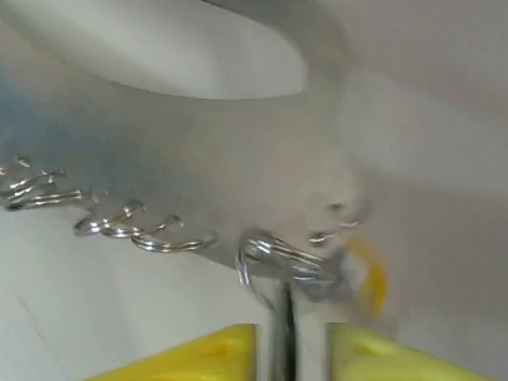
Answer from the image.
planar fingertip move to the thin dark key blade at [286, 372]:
2mm left, 59mm down
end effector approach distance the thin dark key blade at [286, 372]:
46mm
